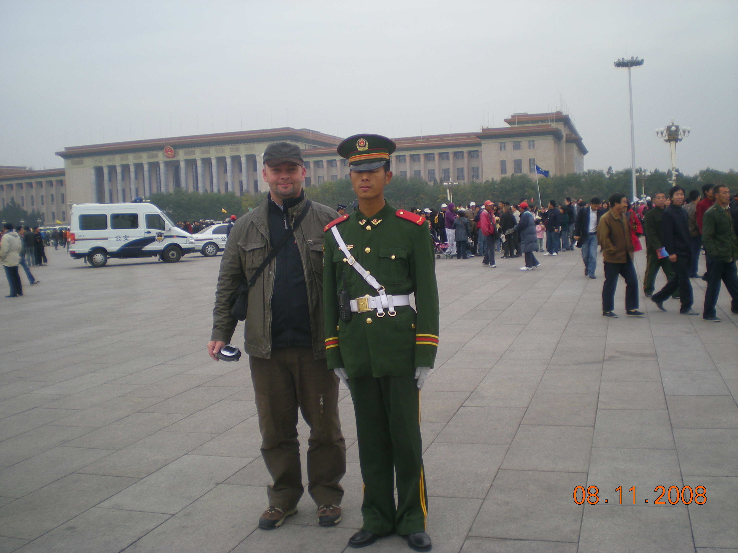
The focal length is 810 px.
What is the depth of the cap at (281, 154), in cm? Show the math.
Endpoints: (263, 155), (301, 154)
Physical span ≈ 18.0 cm
Span in pixels = √((301 - 263)² + (155 - 154)²) = 38 px
Distance = focal length × physical span / span in pixels = 810 × 18.0 / 38 = 383.7 cm
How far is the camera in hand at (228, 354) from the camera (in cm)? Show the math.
Endpoints: (215, 355), (241, 355)
Physical span ≈ 12.1 cm
Span in pixels = 241 - 215 = 26 px
Distance = focal length × physical span / span in pixels = 810 × 12.1 / 26 = 377.0 cm
